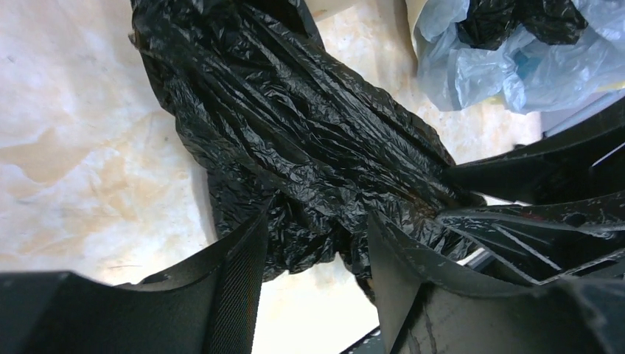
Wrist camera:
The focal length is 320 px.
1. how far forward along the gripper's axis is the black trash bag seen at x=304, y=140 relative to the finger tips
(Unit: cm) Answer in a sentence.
The axial distance from the jaws to the black trash bag seen at x=304, y=140 is 5.8 cm.
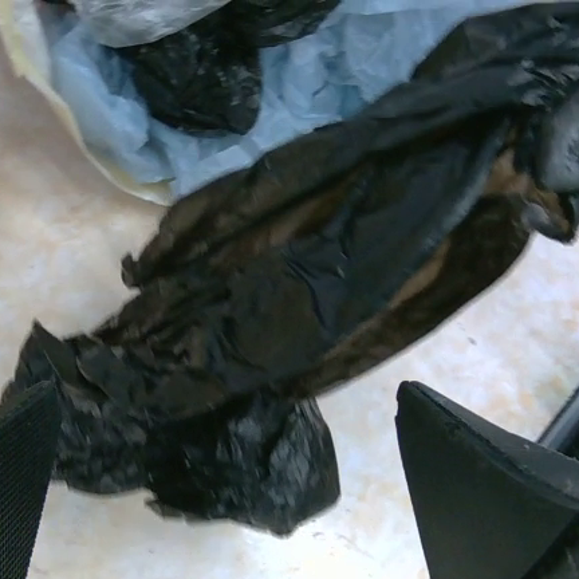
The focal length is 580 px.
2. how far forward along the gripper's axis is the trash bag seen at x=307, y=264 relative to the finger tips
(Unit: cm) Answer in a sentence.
The axial distance from the jaws to the trash bag seen at x=307, y=264 is 3.1 cm.
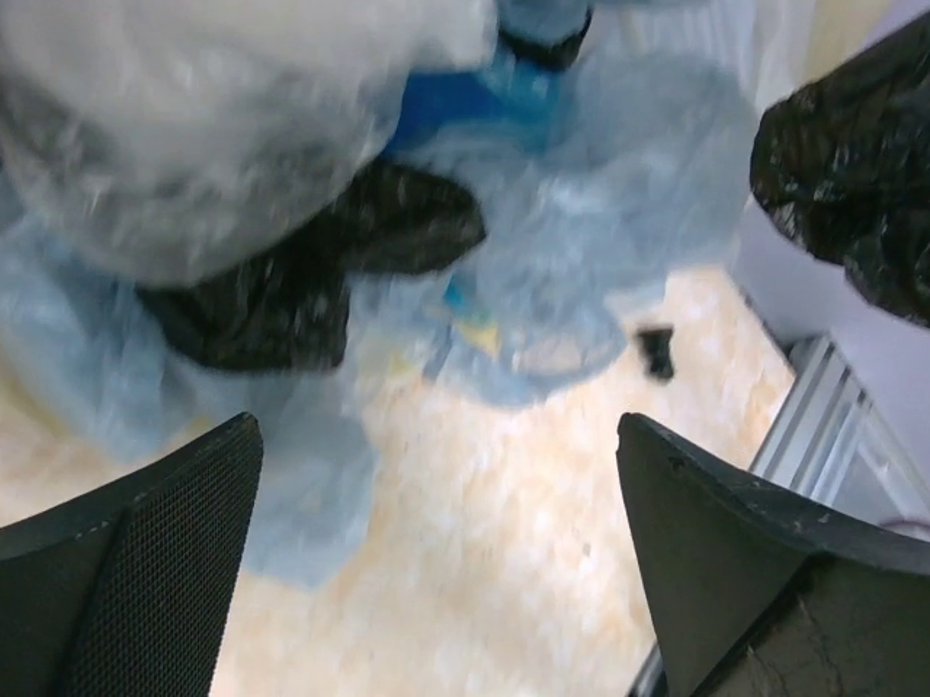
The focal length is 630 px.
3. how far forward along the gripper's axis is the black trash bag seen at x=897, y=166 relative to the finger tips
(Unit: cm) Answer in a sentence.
The axial distance from the jaws to the black trash bag seen at x=897, y=166 is 5.0 cm.
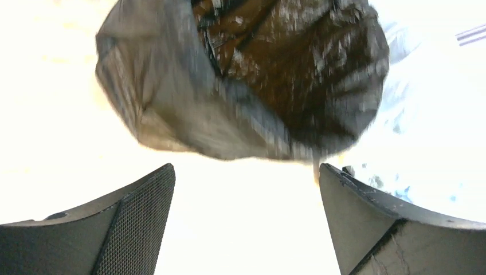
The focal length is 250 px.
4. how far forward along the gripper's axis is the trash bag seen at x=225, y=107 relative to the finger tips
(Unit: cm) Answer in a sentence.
The axial distance from the jaws to the trash bag seen at x=225, y=107 is 4.5 cm.
